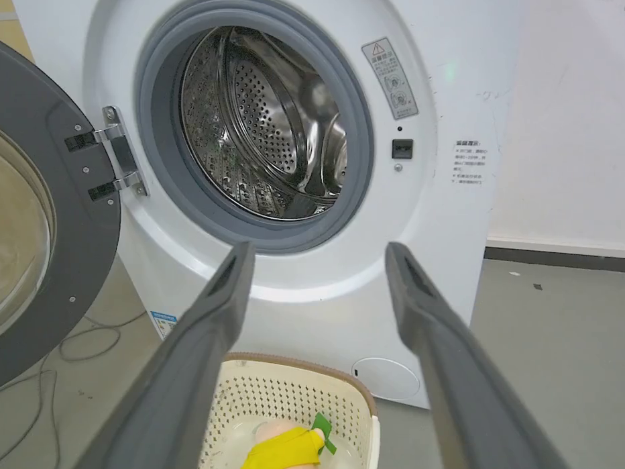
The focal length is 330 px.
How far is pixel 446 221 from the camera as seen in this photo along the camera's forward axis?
37.5cm

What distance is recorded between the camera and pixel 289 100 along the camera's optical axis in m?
0.75

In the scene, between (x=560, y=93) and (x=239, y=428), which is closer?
(x=239, y=428)

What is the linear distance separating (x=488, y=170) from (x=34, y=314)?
593mm

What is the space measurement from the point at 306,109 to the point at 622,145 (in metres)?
0.70

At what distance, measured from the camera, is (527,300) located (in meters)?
0.79

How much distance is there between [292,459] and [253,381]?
0.14 meters

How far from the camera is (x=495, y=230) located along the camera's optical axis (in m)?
0.88

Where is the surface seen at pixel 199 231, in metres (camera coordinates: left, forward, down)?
(0.187, 0.545, -0.005)

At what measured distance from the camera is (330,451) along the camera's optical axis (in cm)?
51.1

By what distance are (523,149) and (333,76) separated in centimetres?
62.1

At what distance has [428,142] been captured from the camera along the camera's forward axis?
13.74 inches

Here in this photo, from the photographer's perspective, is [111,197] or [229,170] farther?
[229,170]

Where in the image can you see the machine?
[426,259]

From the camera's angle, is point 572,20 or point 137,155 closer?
point 137,155

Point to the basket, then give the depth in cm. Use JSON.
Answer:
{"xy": [261, 370], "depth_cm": 55.6}

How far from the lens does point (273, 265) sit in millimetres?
526

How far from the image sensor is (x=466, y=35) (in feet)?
0.92

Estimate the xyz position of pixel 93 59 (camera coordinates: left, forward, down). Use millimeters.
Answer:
(292, 428, -234)

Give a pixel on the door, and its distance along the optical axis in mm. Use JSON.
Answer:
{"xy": [81, 216], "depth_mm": 457}
